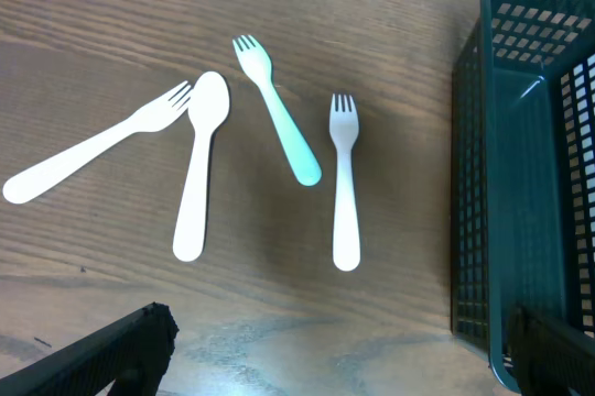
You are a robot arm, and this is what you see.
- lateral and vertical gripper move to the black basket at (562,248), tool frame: right by 20.0cm and down by 10.6cm
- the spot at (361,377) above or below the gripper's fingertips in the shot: below
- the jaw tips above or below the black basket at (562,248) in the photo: below
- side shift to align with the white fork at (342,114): right by 0.5cm
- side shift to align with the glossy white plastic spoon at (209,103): left by 11.0cm
